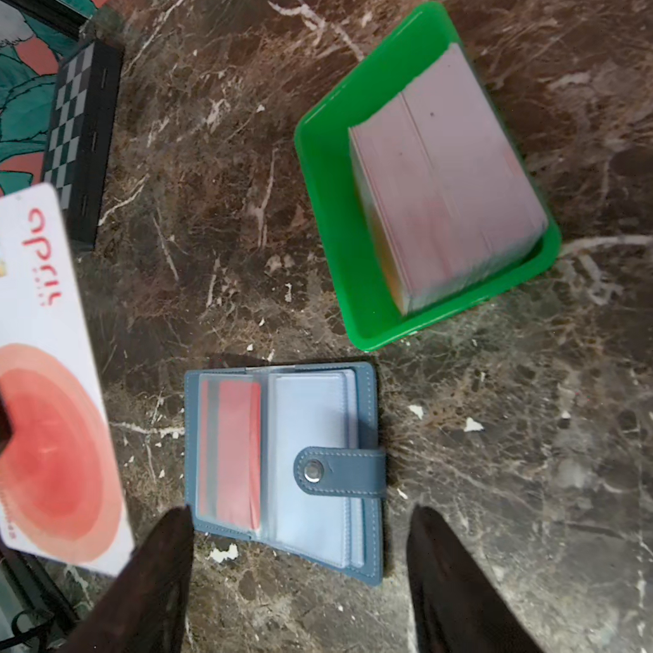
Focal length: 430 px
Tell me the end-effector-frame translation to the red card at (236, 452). 1.6in left, then 5.2in down, then 5.7in forward
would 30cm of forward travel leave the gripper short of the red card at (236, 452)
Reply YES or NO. NO
